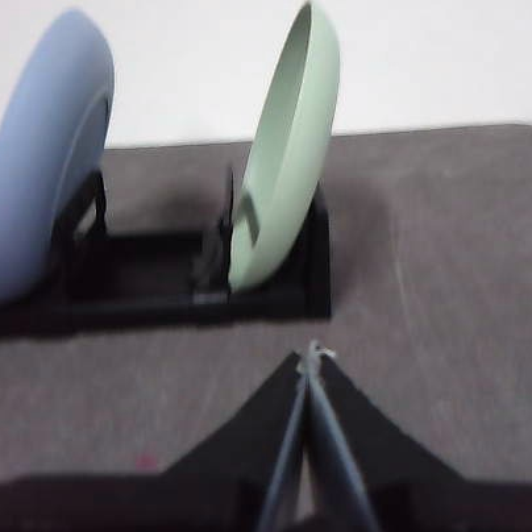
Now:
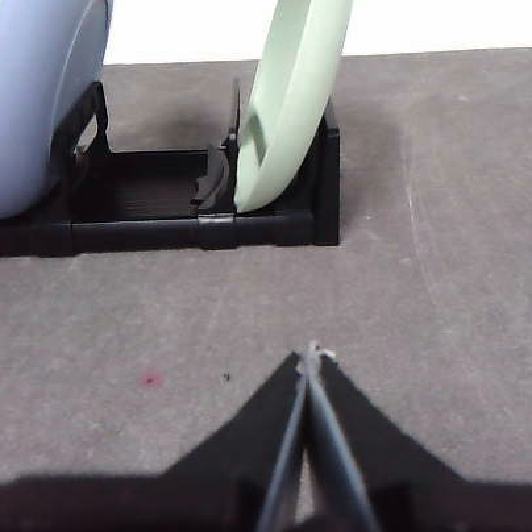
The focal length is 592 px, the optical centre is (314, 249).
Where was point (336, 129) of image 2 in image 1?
[326, 206]
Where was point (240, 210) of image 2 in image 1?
[234, 289]
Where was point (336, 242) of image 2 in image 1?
[328, 318]
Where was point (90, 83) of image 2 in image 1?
[90, 172]
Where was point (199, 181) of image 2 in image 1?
[194, 260]
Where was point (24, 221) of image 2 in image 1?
[23, 306]
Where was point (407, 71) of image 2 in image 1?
[393, 149]
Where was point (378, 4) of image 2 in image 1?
[364, 88]
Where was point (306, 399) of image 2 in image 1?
on the gripper
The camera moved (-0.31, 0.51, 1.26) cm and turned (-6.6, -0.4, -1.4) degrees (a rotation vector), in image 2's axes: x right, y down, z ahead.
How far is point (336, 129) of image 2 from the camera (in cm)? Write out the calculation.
In image 1: (326, 206)
Lens distortion: small
Corrected for the turn = (326, 206) rotated by (6.6, 0.4, 1.4) degrees = (332, 137)
Parallax in y = 137 - 129 = 8 px, too small to triangulate
Depth: about 35.1 cm
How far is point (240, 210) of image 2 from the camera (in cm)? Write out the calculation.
In image 1: (234, 289)
Lens distortion: small
Corrected for the turn = (234, 289) rotated by (6.6, 0.4, 1.4) degrees = (238, 219)
Parallax in y = 219 - 210 = 9 px, too small to triangulate
Depth: about 37.3 cm
